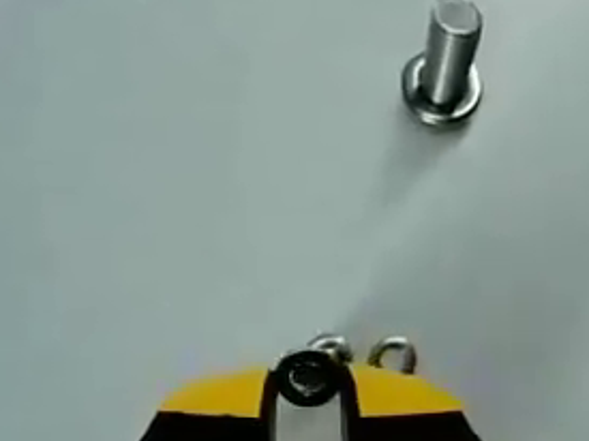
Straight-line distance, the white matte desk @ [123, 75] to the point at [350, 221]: 150mm.
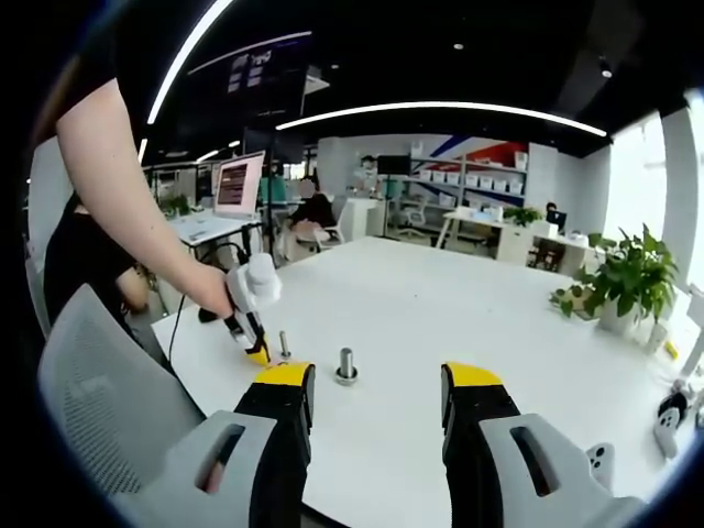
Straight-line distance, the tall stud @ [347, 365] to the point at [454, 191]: 5169mm.
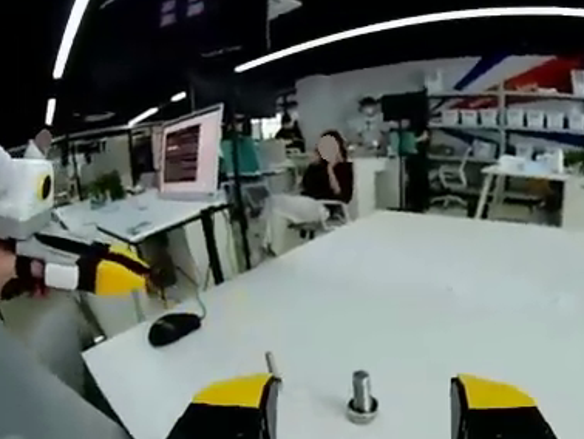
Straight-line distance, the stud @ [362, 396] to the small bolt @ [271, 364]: 126mm.
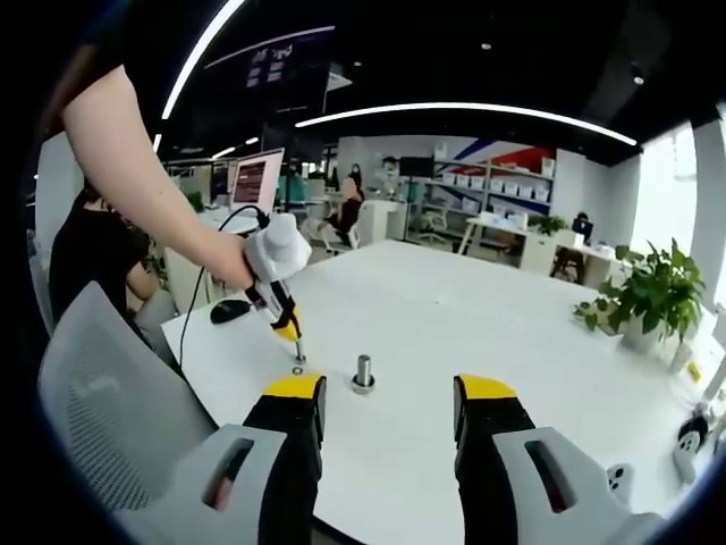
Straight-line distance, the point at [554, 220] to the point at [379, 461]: 3389mm.
